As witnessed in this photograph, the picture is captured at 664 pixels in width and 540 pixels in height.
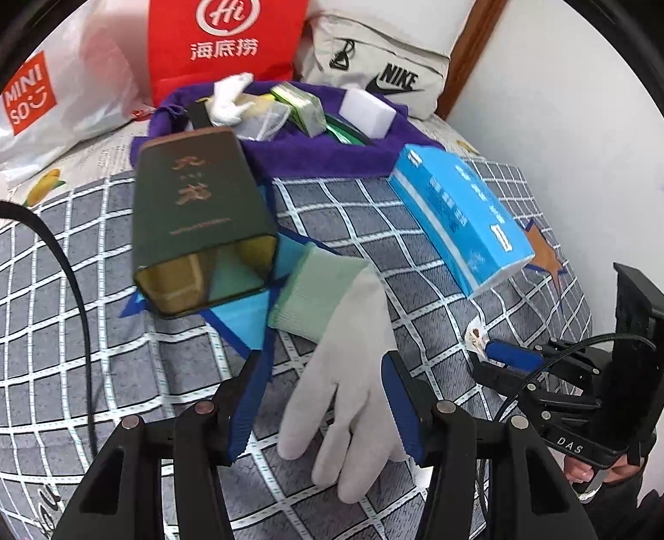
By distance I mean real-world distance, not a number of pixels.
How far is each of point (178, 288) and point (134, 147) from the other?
0.138m

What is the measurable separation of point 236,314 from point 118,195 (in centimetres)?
16.1

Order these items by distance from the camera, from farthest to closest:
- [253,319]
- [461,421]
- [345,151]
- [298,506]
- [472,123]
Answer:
[472,123] → [345,151] → [253,319] → [298,506] → [461,421]

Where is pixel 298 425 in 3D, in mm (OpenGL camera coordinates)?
(-17, -83, -122)

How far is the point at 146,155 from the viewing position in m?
0.135

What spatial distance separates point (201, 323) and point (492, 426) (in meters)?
0.164

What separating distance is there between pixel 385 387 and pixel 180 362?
0.118 m

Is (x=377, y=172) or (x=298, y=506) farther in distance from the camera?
(x=377, y=172)

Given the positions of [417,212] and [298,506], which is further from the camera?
[417,212]

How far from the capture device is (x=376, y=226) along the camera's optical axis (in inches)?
9.25

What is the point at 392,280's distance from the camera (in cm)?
20.4

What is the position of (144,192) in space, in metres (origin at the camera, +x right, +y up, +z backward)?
(-0.108, 0.047, -0.119)

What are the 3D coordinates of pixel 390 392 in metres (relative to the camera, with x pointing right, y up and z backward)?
(0.025, -0.050, -0.098)

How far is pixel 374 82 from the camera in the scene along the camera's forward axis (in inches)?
14.57

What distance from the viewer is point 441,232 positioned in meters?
0.232

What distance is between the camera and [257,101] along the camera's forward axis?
24.8 cm

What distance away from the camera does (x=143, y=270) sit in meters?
0.099

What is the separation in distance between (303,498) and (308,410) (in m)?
0.057

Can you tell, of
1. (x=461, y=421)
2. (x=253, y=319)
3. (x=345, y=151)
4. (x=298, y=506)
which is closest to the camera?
(x=461, y=421)

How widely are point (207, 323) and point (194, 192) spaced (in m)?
0.081

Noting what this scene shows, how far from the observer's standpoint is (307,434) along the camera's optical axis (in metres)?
0.122

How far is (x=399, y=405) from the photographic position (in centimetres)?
8.5

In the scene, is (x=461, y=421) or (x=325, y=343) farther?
(x=325, y=343)
